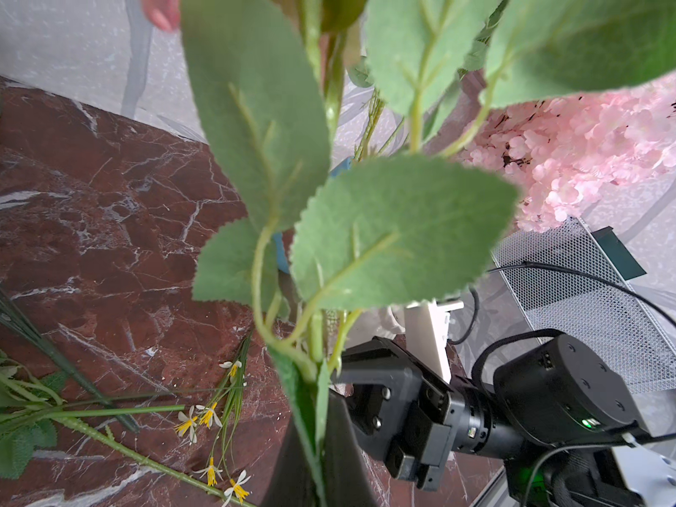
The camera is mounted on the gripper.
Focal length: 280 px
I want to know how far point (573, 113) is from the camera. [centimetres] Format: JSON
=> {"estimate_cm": 47.1}
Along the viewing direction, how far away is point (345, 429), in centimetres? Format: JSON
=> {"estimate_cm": 7.7}
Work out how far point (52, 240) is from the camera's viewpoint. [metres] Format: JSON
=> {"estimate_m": 0.307}
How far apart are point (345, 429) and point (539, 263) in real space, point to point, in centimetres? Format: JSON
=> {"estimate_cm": 74.1}
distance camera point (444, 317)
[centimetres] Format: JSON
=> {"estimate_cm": 22.3}
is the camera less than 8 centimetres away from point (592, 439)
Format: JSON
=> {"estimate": false}
